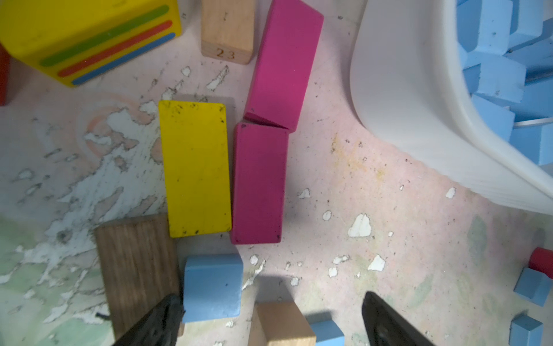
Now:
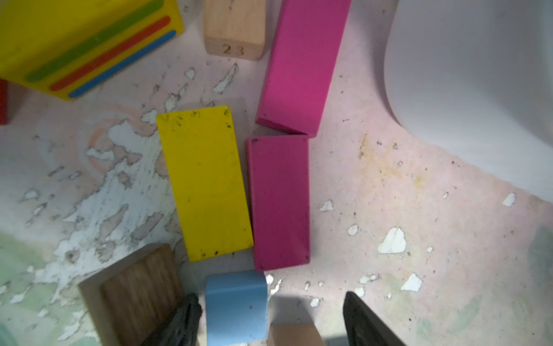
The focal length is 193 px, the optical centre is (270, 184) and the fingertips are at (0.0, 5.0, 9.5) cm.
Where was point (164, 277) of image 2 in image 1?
[152, 247]
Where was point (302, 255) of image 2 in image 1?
[275, 234]
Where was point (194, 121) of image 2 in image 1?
[192, 112]
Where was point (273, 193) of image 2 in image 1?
[257, 178]
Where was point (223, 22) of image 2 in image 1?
[218, 30]
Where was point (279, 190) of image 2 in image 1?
[263, 175]
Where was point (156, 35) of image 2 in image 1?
[158, 36]
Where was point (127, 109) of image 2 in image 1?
[126, 99]
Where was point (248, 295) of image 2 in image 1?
[224, 273]
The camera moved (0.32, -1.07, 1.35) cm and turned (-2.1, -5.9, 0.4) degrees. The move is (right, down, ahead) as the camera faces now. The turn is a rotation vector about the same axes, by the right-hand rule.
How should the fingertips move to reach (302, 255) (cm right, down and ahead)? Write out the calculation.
Same point in image 1: (275, 234)
Lens distortion: small
Without the rotation = (275, 234) rotated by (2.1, 5.9, -0.4) degrees = (295, 227)
Parallax in y = 227 - 255 = -28 px
Pixels from centre = 227 - 184 = 43 px
Depth = (focal length * move down - pixels from centre * move ahead) / parallax = (193 * (-1.07) - 43 * 1.35) / (-28) = (-206.51 - 58.05) / (-28) = -264.56 / (-28) = 9.4 cm
Right of the camera: about 1.6 cm
Down from the camera: about 3.2 cm
From the fingertips = (right, down, depth) - fingertips = (1.6, 3.2, 9.4) - (0.0, 5.0, 9.5) = (1.6, -1.8, -0.1) cm
Between the fingers? maybe
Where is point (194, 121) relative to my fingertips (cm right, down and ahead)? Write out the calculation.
Same point in image 1: (192, 112)
Lens distortion: small
Without the rotation = (192, 112) rotated by (2.1, 5.9, -0.4) degrees = (213, 107)
Parallax in x = 213 - 194 = 19 px
Pixels from centre = 213 - 270 = -57 px
Depth = (focal length * move right - pixels from centre * move ahead) / parallax = (193 * 0.32 - (-57) * 1.35) / 19 = (61.76 - (-76.95)) / 19 = 138.71 / 19 = 7.3 cm
Right of the camera: about -2.9 cm
Down from the camera: about -2.2 cm
From the fingertips = (right, down, depth) - fingertips = (-2.9, -2.2, 7.3) - (0.0, 5.0, 9.5) = (-2.9, -7.2, -2.2) cm
Between the fingers? no
